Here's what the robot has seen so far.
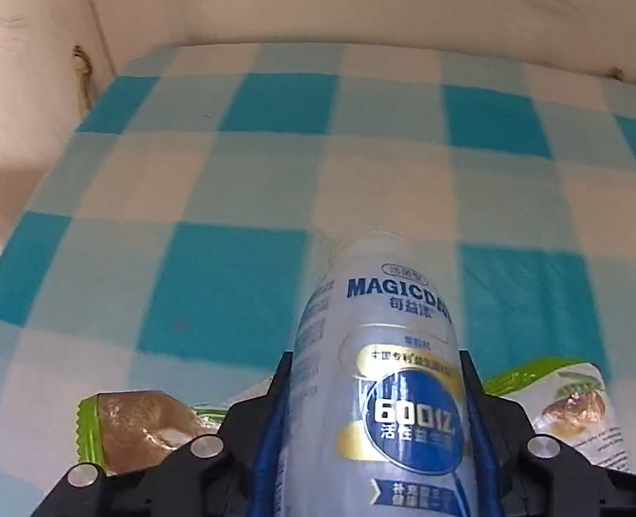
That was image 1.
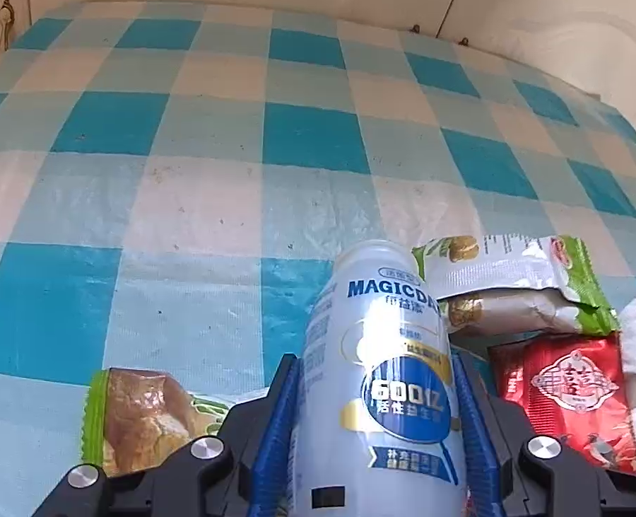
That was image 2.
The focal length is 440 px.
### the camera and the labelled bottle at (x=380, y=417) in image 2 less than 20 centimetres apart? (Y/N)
Y.

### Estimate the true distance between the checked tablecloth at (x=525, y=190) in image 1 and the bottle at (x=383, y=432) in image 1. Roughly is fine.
Approximately 14 centimetres.

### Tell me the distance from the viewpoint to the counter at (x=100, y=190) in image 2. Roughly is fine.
Approximately 18 centimetres.

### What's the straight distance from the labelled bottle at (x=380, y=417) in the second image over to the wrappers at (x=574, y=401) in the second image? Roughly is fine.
Approximately 7 centimetres.

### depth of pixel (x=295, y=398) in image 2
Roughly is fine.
Approximately 10 centimetres.

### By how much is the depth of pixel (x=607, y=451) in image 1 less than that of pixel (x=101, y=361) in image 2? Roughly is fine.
4 centimetres.

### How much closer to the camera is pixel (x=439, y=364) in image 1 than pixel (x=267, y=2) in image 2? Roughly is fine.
24 centimetres.

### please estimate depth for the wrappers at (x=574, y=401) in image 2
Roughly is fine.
Approximately 11 centimetres.

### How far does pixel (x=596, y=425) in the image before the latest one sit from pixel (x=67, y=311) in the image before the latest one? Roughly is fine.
Approximately 18 centimetres.

